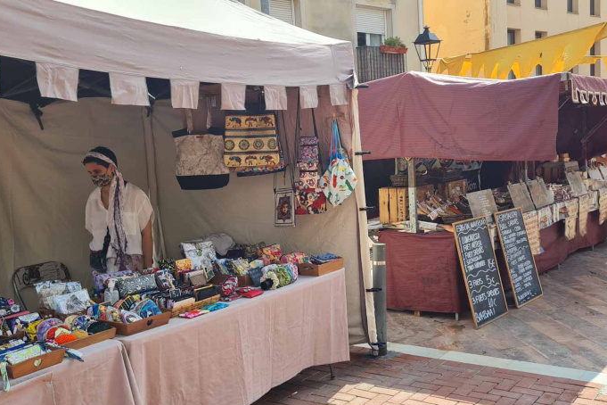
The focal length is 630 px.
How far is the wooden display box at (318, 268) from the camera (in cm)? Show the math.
Endpoints: (298, 271), (343, 264)
True span ≈ 37.3 cm
Span in the image = √((343 − 298)² + (271 − 264)²) = 46 px
Depth = focal length × true span / span in the image = 630 × 37.3 / 46 = 510.8 cm
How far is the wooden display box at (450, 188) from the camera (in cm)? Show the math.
Endpoints: (437, 191), (467, 186)
True span ≈ 37.2 cm
Span in the image = √((467 − 437)² + (191 − 186)²) = 30 px
Depth = focal length × true span / span in the image = 630 × 37.2 / 30 = 781.2 cm
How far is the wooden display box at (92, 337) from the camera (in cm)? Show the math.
Endpoints: (64, 347), (116, 330)
True span ≈ 30.0 cm
Span in the image = √((116 − 64)² + (347 − 330)²) = 55 px
Depth = focal length × true span / span in the image = 630 × 30.0 / 55 = 343.6 cm
